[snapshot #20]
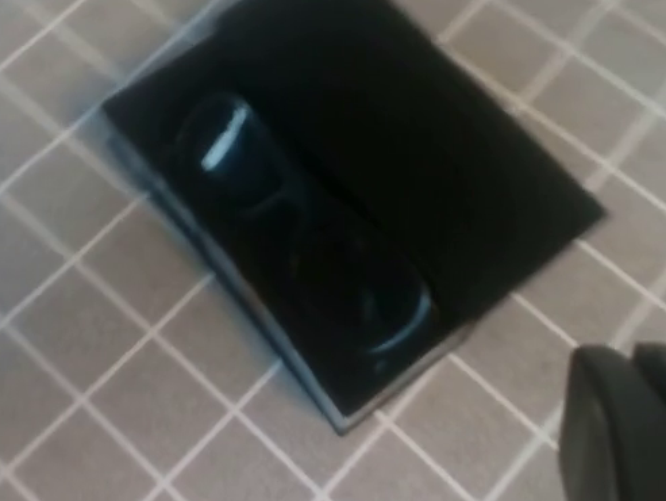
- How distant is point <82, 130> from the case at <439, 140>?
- They're about 0.163 m apart.
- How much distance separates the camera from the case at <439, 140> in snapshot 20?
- 0.333 m.
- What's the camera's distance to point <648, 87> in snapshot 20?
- The camera is 0.389 m from point <648, 87> in snapshot 20.
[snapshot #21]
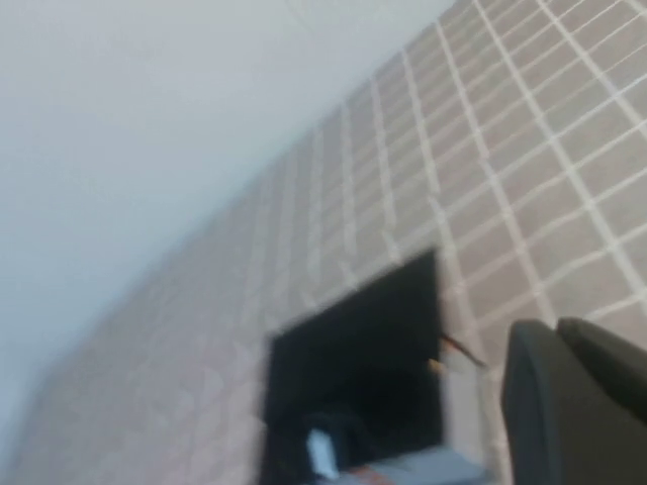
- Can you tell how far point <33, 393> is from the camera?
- It's about 1.078 m away.
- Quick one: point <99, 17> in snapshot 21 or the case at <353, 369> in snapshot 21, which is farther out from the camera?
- Point <99, 17> in snapshot 21 is further away.
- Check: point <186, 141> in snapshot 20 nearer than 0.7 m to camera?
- Yes
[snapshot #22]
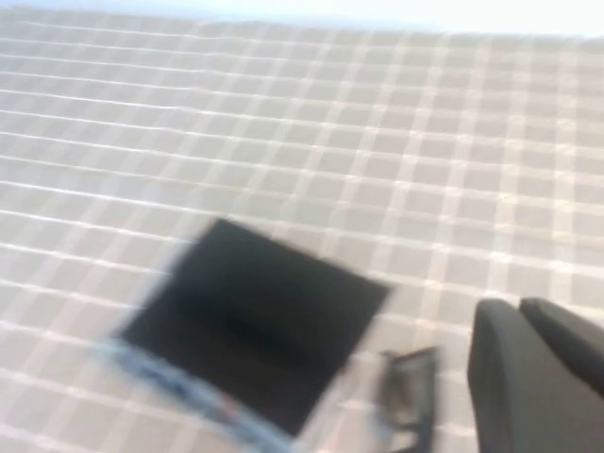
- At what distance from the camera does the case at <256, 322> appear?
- The case at <256, 322> sits about 0.411 m away.
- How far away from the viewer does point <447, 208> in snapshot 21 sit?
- The camera is 0.472 m from point <447, 208> in snapshot 21.
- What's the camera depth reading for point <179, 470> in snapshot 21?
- About 0.559 m from the camera.
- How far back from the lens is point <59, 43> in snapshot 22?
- Roughly 0.789 m from the viewpoint.
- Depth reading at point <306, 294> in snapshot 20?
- It's 0.312 m away.
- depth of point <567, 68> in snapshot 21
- It's about 0.469 m away.
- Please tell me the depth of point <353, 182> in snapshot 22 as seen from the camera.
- It's 0.551 m away.
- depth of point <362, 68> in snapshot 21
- Somewhere near 0.734 m.
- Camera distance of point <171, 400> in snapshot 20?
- The depth is 0.331 m.
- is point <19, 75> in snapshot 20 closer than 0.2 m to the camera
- No
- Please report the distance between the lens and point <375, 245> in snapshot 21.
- Approximately 0.519 m.
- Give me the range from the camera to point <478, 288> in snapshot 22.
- It's 0.458 m away.
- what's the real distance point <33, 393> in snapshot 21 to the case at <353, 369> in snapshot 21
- Close to 0.885 m.
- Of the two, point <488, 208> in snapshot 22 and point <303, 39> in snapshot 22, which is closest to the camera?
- Point <488, 208> in snapshot 22 is closer.
